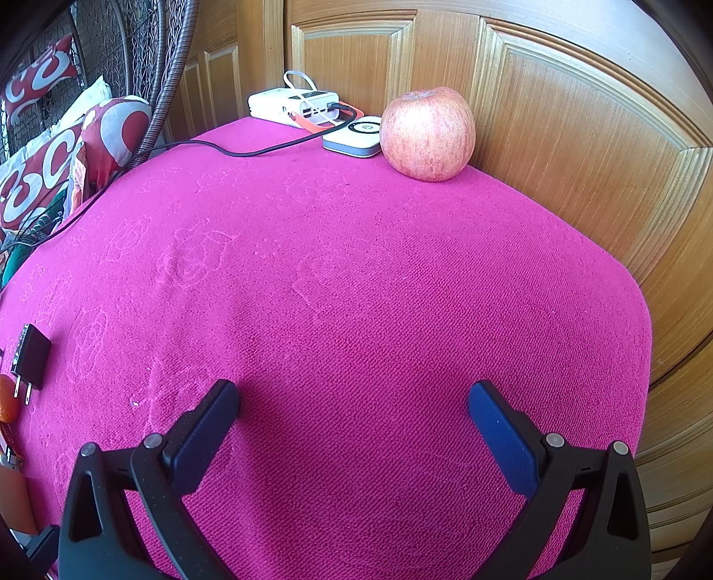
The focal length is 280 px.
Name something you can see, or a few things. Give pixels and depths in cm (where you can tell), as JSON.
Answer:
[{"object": "wicker chair", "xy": [152, 67]}, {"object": "cloth", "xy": [357, 286], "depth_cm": 14.6}, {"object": "red apple", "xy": [427, 134], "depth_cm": 16.8}, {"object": "black cable", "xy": [243, 155]}, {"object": "white power bank", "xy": [292, 107], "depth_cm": 27.8}, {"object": "wooden door", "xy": [557, 134], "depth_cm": 16.0}]

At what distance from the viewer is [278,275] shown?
0.491 feet

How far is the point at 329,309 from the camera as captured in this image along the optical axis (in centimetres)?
13.7

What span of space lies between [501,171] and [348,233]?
18.6 cm

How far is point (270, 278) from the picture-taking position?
14.9cm

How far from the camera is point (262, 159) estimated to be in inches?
9.49

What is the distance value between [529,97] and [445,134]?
11.1 centimetres

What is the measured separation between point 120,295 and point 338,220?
0.17 m

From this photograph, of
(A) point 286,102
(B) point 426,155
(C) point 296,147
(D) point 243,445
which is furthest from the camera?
(A) point 286,102

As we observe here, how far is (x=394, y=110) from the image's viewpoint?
0.570ft

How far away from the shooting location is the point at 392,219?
0.18m

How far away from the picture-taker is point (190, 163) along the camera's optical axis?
253 mm

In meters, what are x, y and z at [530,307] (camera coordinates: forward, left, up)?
(0.137, -0.104, -0.004)

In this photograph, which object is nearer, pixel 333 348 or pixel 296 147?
pixel 333 348

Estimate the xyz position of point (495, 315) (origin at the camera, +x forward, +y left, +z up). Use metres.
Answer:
(0.134, -0.076, -0.008)

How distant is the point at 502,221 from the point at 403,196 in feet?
0.27

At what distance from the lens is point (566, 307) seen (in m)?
0.14

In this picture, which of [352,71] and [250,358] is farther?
[352,71]
